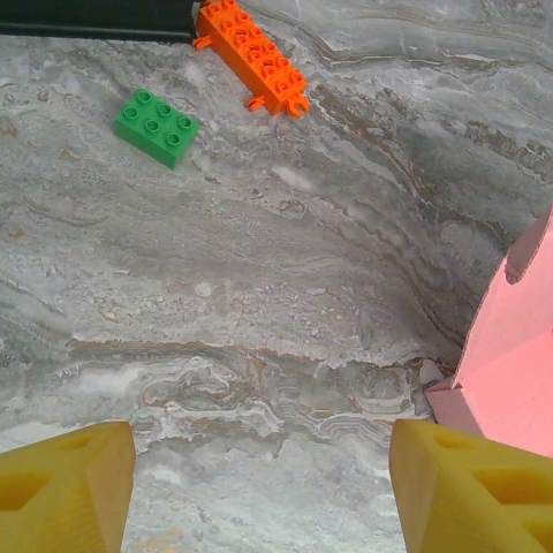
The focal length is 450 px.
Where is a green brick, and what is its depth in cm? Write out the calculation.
Location: (148, 123)
Edges: (124, 108), (188, 147)
Size in the image = √((188 - 124)² + (147 - 108)²) = 75 px
Physical size ≈ 4.9 cm
Distance = focal length · physical size / size in the image = 450 · 4.9 / 75 = 29.4 cm
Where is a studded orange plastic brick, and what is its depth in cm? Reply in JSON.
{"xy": [227, 29], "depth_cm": 34.4}
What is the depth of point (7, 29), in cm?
30.8
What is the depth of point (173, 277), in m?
0.300
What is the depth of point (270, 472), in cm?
28.2
